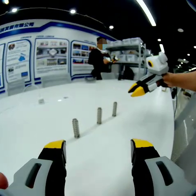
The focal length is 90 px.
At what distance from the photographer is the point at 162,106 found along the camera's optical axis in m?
0.42

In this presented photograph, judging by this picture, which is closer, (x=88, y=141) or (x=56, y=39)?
(x=88, y=141)

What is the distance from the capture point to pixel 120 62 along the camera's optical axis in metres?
2.51

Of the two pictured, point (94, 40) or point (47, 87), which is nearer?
point (47, 87)

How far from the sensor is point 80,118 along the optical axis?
1.028 feet

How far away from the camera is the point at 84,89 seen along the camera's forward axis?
78.1 centimetres

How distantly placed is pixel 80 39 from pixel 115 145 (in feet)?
9.14

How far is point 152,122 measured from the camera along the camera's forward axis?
0.913ft

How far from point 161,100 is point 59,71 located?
225.6 cm

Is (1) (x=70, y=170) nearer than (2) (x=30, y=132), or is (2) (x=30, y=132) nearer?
(1) (x=70, y=170)

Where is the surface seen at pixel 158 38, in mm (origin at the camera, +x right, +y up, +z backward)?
(3007, 2945, -2686)

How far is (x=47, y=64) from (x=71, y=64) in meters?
0.69

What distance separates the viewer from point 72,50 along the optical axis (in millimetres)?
2111

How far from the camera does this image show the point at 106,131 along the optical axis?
0.25 metres

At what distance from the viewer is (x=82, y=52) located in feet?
7.70

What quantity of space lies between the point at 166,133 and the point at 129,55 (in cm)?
257.8

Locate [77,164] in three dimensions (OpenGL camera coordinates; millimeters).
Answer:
(-41, -137, -137)
